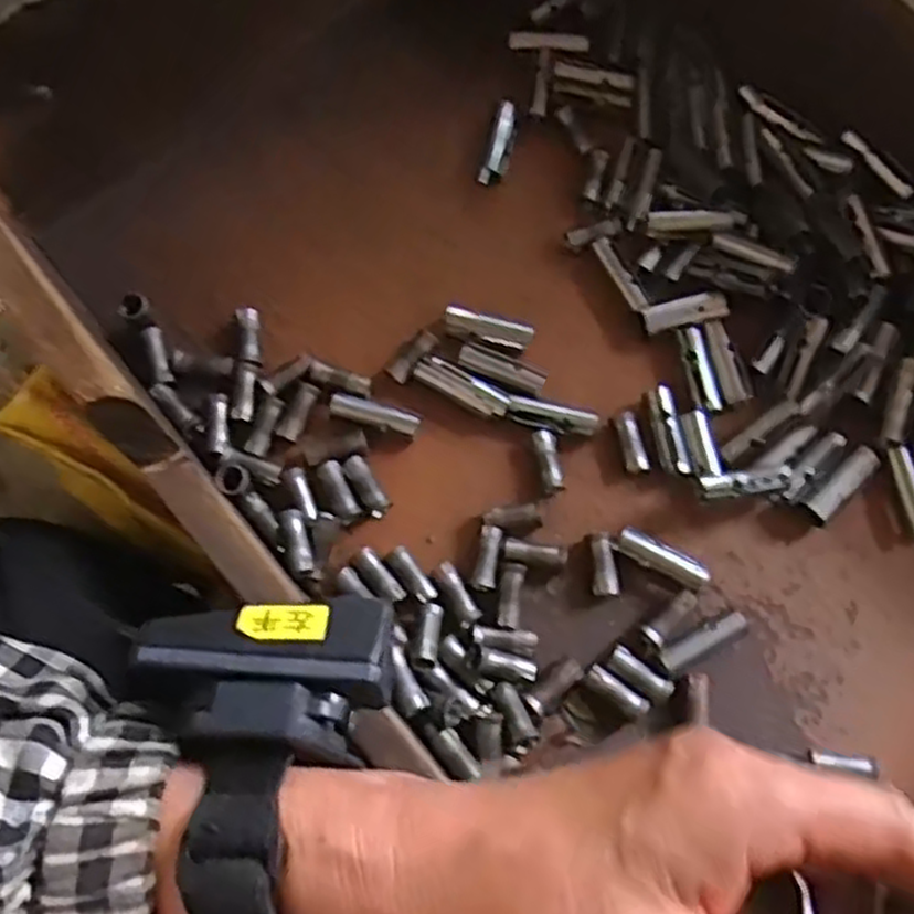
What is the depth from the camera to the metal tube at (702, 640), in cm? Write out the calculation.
Edges: (663, 666), (745, 617)
Real size across the line of sight ≈ 3.7 cm
Size in pixels = √((745 - 663)² + (666 - 617)²) = 96 px
Focal length ≈ 870 px
Depth = focal length · real size / size in pixels = 870 · 3.7 / 96 = 33.5 cm
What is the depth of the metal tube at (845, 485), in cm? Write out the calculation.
Edges: (811, 514), (874, 452)
Real size across the line of sight ≈ 3.6 cm
Size in pixels = √((874 - 811)² + (514 - 452)²) = 88 px
Depth = focal length · real size / size in pixels = 870 · 3.6 / 88 = 35.6 cm
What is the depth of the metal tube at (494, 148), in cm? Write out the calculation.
Edges: (512, 101), (487, 186)
Real size across the line of sight ≈ 4.0 cm
Size in pixels = √((512 - 487)² + (186 - 101)²) = 89 px
Depth = focal length · real size / size in pixels = 870 · 4.0 / 89 = 39.1 cm
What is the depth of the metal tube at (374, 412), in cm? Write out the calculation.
Edges: (329, 402), (419, 426)
Real size across the line of sight ≈ 3.8 cm
Size in pixels = √((419 - 329)² + (426 - 402)²) = 93 px
Depth = focal length · real size / size in pixels = 870 · 3.8 / 93 = 35.5 cm
